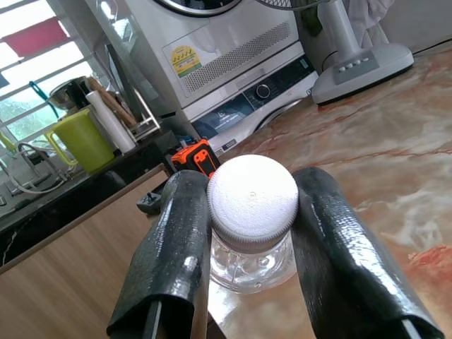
the white cap aperture needed - 2.7 cm.
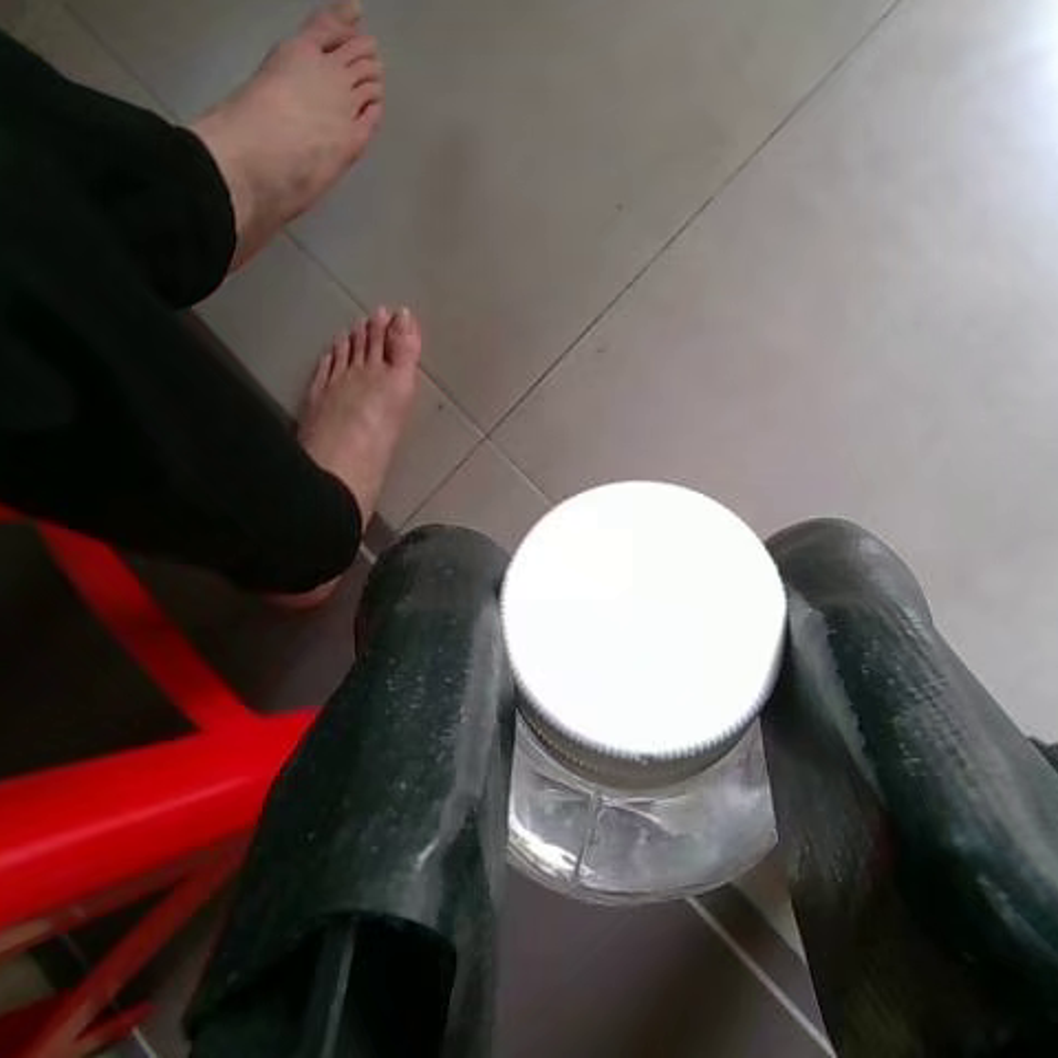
the white lid aperture needed - 2.6 cm.
